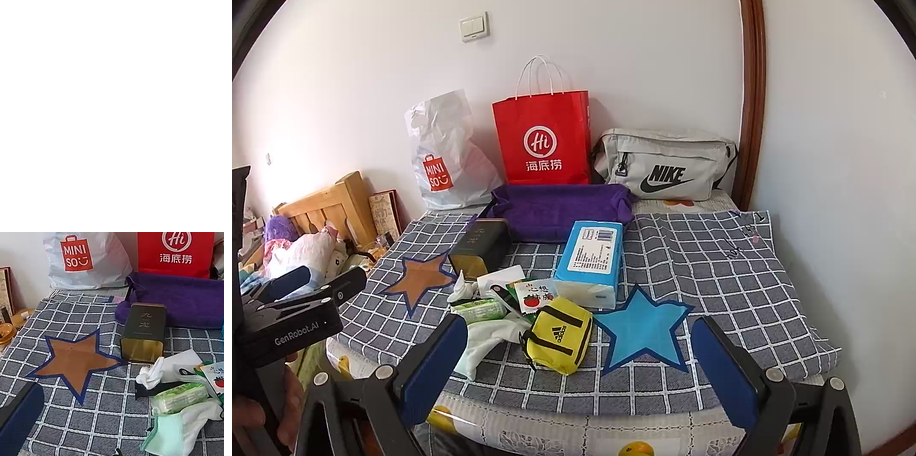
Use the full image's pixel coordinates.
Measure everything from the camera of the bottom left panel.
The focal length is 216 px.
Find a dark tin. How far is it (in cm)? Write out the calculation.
Location: (143, 333)
Edge pixels: (123, 331), (164, 335)
Span in the image = sqrt((164 - 123)^2 + (335 - 331)^2) = 41 px
Real span ≈ 7.6 cm
Depth = focal length * real span / span in the image = 216 * 7.6 / 41 = 40.0 cm
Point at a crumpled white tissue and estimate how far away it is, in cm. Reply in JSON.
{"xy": [150, 375], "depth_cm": 33.9}
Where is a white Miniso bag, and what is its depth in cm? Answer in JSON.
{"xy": [82, 240], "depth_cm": 52.3}
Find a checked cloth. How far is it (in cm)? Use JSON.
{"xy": [82, 415], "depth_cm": 32.1}
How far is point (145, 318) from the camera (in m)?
0.43
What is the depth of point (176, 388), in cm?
30.1
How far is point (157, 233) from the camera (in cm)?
58.5
